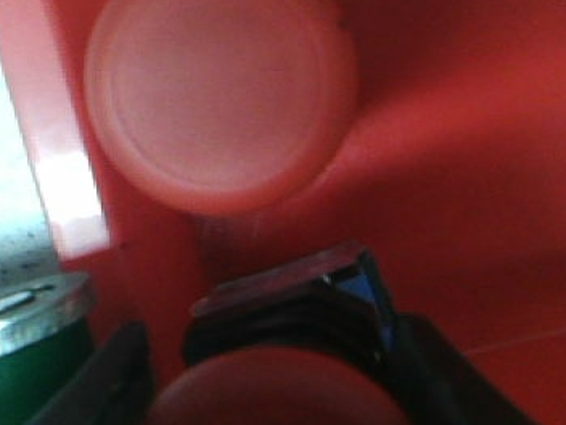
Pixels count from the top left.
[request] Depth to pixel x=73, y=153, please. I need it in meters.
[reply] 0.154 metres
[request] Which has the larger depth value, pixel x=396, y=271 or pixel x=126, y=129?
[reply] Pixel x=396, y=271
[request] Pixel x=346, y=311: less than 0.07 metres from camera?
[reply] No
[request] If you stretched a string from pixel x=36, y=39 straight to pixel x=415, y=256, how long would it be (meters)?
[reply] 0.098 metres
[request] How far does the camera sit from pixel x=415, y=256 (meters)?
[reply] 0.188 metres
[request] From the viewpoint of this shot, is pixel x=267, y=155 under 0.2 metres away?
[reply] Yes
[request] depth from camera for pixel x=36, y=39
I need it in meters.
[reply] 0.153 metres
